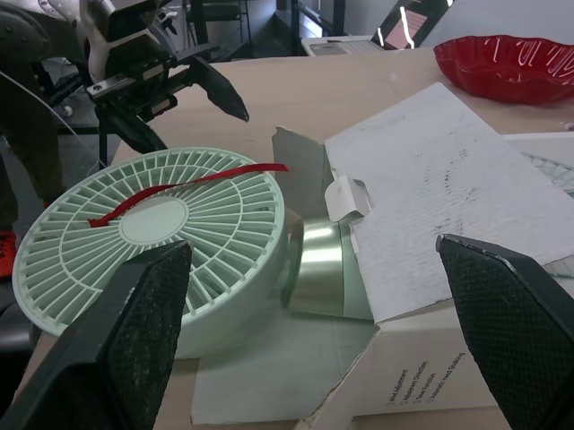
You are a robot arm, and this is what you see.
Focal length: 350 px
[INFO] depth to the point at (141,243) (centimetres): 18
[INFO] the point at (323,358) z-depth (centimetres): 21
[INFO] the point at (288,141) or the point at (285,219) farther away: point at (288,141)
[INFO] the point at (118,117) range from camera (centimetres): 26
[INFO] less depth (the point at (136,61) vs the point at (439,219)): point at (439,219)
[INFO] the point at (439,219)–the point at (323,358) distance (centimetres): 12
